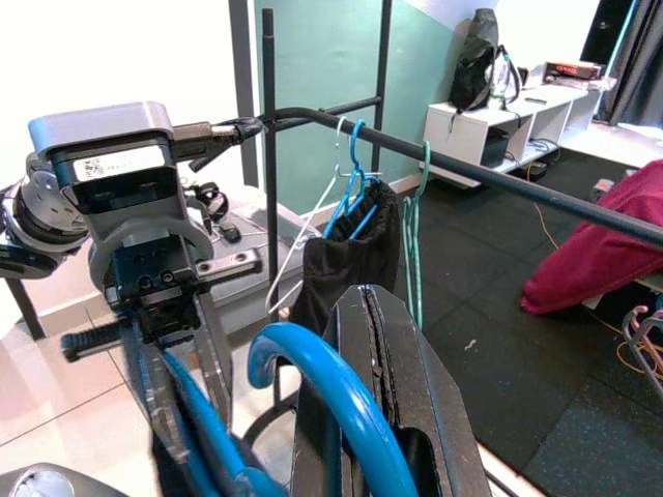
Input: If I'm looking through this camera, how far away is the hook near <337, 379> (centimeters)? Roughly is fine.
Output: About 6 centimeters
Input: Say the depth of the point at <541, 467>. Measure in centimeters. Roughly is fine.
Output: About 100 centimeters
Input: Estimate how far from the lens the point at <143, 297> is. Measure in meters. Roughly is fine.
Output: About 0.19 meters
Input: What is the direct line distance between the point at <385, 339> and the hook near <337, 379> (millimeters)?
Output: About 23 millimeters
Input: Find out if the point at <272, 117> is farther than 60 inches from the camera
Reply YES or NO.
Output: NO
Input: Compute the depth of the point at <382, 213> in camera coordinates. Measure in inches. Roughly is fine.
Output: About 26 inches
